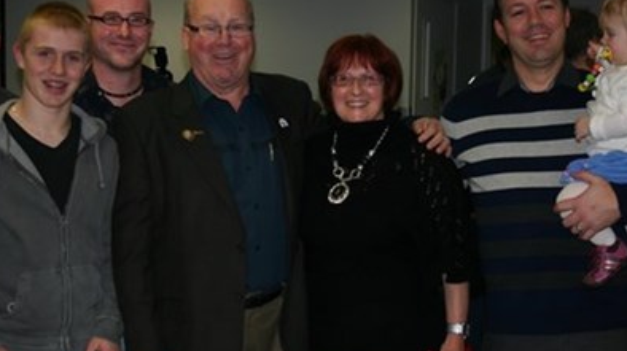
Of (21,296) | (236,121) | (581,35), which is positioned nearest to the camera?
(21,296)

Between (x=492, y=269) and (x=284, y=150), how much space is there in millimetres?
656

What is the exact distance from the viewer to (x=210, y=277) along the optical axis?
2.45 m

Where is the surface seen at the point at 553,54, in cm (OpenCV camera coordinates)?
(63, -32, 245)

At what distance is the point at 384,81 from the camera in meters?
2.51

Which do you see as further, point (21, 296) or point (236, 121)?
point (236, 121)

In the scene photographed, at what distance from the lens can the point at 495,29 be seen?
2.62 m

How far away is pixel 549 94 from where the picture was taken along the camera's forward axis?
249cm

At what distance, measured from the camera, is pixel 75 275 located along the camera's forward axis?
7.37 ft

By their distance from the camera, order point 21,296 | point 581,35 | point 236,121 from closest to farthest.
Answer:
point 21,296
point 236,121
point 581,35

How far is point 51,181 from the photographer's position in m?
2.25

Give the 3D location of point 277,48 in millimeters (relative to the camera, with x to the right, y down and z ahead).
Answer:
(-355, -1255, 9127)

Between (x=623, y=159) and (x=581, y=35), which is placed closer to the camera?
(x=623, y=159)

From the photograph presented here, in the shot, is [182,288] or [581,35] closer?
[182,288]

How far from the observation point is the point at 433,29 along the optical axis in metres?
8.89

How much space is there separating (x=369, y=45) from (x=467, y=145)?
0.38 meters

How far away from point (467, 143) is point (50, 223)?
44.3 inches

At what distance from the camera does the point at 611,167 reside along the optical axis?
241cm

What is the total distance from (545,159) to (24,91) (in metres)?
1.35

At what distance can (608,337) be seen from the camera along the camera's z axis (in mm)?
2415

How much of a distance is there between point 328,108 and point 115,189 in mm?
630

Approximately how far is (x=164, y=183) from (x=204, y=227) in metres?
0.16

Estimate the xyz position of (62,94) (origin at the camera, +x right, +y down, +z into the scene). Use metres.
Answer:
(-0.62, -0.20, 2.27)
